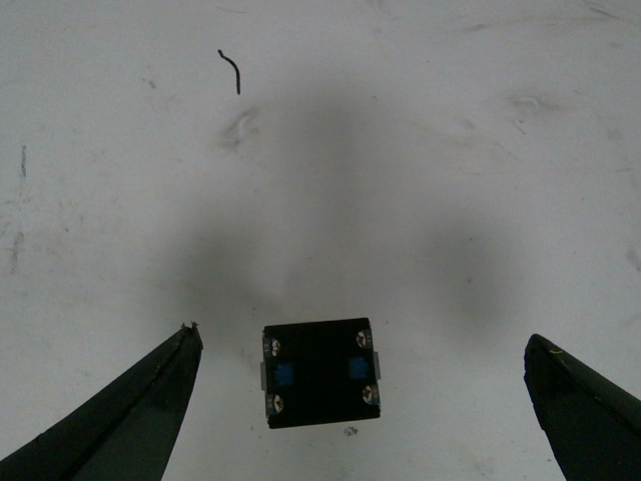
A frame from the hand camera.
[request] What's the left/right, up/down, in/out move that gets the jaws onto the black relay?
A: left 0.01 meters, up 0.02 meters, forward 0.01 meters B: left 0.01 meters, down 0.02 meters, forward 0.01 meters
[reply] B
